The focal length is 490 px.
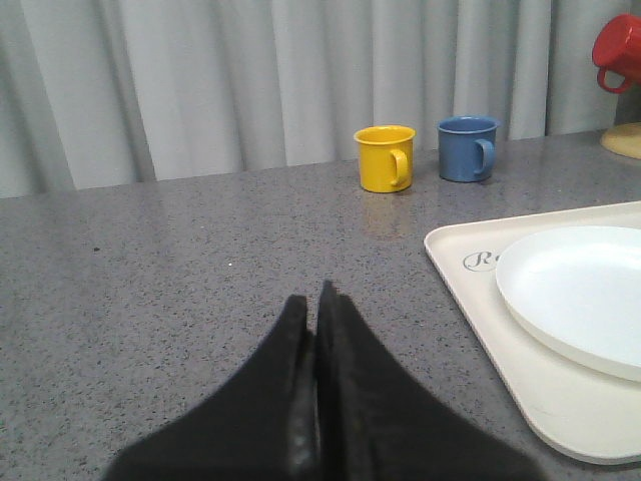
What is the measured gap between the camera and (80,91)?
0.667m

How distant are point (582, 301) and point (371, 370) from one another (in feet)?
1.159

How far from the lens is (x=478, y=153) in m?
0.599

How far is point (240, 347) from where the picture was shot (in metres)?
0.367

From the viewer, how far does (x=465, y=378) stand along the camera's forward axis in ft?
1.051

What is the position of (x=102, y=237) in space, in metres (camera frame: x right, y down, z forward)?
(-0.251, 0.023, 0.567)

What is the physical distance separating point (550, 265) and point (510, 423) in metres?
0.179

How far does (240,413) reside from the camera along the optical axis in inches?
2.62

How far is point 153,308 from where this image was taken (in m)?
0.427

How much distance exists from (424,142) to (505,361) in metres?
0.483

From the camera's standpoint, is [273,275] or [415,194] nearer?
[273,275]

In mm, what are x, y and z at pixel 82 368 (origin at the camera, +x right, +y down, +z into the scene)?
(-176, 110, 364)

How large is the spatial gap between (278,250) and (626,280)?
0.307 metres

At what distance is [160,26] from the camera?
2.101ft

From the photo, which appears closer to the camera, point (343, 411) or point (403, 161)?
point (343, 411)

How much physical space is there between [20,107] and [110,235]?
270mm

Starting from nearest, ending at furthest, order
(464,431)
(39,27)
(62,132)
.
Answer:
(464,431) → (39,27) → (62,132)

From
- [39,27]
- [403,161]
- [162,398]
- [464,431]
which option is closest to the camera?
[464,431]

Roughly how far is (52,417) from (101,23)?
1.689 ft

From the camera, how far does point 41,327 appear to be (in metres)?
0.417

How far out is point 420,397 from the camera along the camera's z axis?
2.86 inches

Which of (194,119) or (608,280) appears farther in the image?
(194,119)

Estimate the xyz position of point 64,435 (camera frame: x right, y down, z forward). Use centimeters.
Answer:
(-16.0, 13.5, 30.8)
